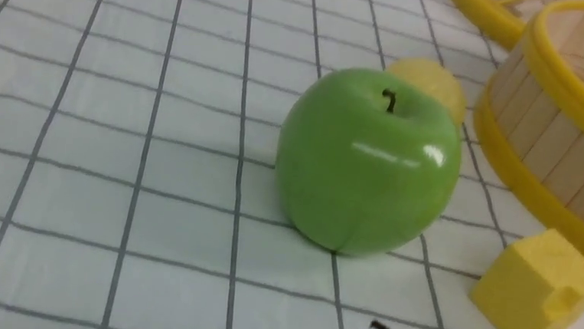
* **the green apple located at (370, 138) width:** 7.6 centimeters
